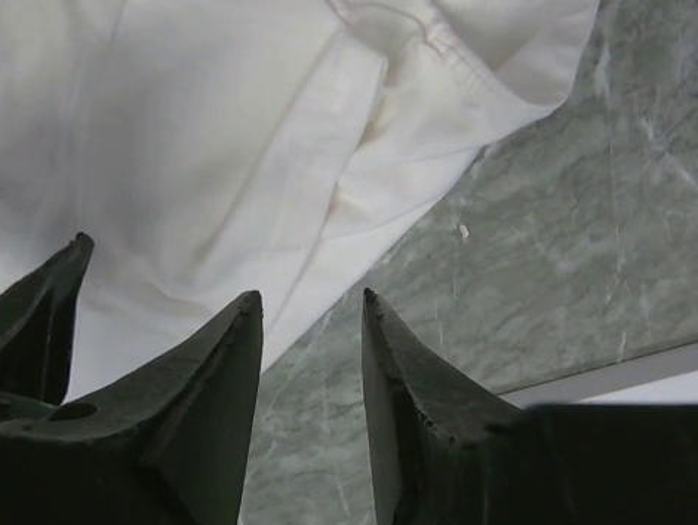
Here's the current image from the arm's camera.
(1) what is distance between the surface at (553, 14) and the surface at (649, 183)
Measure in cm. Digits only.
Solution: 8.8
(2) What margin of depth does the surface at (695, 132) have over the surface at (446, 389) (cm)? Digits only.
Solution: 16.4
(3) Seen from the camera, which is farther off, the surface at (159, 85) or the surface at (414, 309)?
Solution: surface at (414, 309)
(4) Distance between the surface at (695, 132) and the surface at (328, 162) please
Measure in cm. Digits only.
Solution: 16.1
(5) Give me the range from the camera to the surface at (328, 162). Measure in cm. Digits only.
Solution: 27.6
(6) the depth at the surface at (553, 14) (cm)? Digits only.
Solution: 23.5
